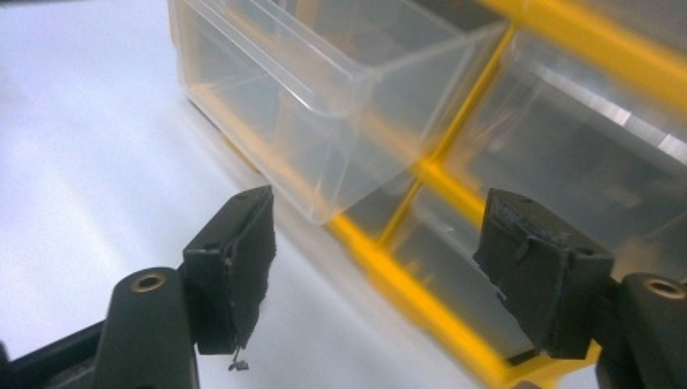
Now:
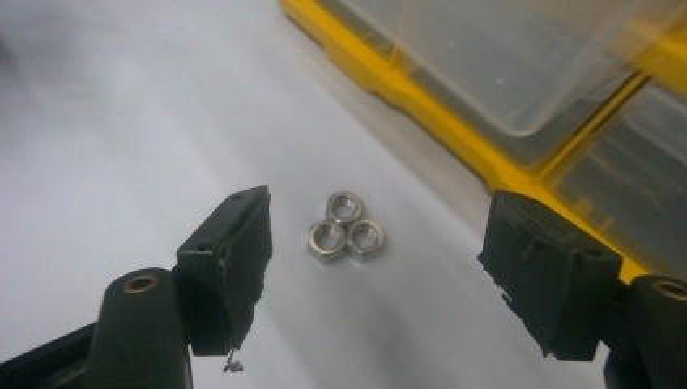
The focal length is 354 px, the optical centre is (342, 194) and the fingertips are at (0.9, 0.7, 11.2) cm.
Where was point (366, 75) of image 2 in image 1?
[254, 156]
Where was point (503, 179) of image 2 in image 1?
[355, 245]
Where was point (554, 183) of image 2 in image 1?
[391, 249]
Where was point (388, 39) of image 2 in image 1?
[270, 131]
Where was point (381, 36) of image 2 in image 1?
[265, 128]
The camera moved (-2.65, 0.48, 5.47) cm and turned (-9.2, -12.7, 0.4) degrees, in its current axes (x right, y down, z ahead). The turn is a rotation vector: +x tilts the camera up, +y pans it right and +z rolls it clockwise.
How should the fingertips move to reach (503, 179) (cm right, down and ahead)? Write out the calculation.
Match in image 1: (355, 245)
Lens distortion: small
Corrected for the turn = (355, 245) rotated by (9.2, 12.7, -0.4) degrees = (435, 188)
Parallax in x = 435 − 503 = -68 px
Pixels from centre = 435 − 342 = 93 px
Depth = (focal length × move right − pixels from centre × move ahead) ÷ parallax = (354 × (-2.65) − 93 × 5.47) ÷ (-68) = (-938.1 − 508.71) ÷ (-68) = -1446.81 ÷ (-68) = 21.3 cm
Right of the camera = (x − centre x) × depth ÷ focal length = (503 − 342) × 21.3 ÷ 354 = 9.7 cm
Down from the camera = (y − centre y) × depth ÷ focal length = (179 − 194) × 21.3 ÷ 354 = -0.9 cm
Offset = (right, down, depth) − fingertips = (9.7, -0.9, 21.3) − (0.9, 0.7, 11.2) = (8.8, -1.6, 10.1) cm
Would the fingertips close on that exact spot? no
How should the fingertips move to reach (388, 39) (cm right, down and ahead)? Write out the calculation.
Match in image 1: (270, 131)
Lens distortion: small
Corrected for the turn = (270, 131) rotated by (9.2, 12.7, -0.4) degrees = (348, 72)
Parallax in x = 348 − 388 = -40 px
Pixels from centre = 348 − 342 = 6 px
Depth = (focal length × move right − pixels from centre × move ahead) ÷ parallax = (354 × (-2.65) − 6 × 5.47) ÷ (-40) = (-938.1 − 32.82) ÷ (-40) = -970.92 ÷ (-40) = 24.3 cm
Right of the camera = (x − centre x) × depth ÷ focal length = (388 − 342) × 24.3 ÷ 354 = 3.2 cm
Down from the camera = (y − centre y) × depth ÷ focal length = (39 − 194) × 24.3 ÷ 354 = -10.6 cm
Offset = (right, down, depth) − fingertips = (3.2, -10.6, 24.3) − (0.9, 0.7, 11.2) = (2.3, -11.3, 13.1) cm
Would the fingertips close on that exact spot? no
